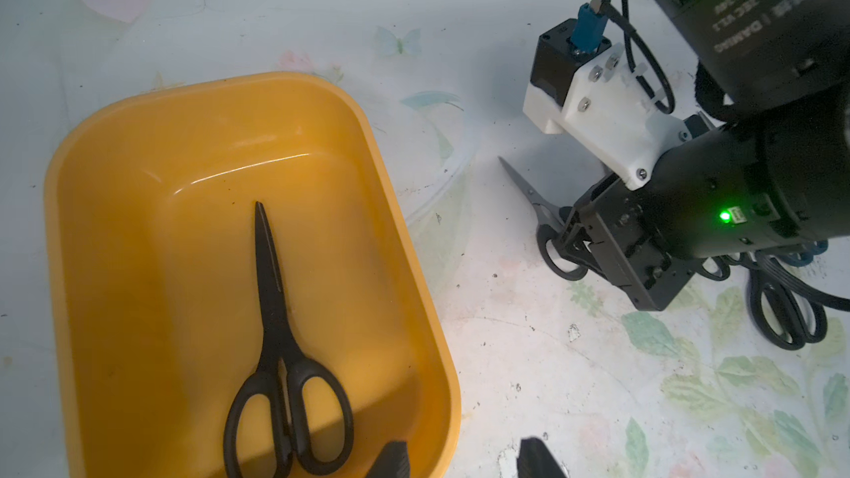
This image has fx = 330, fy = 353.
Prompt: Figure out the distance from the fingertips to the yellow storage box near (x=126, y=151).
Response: About 24.7 centimeters.

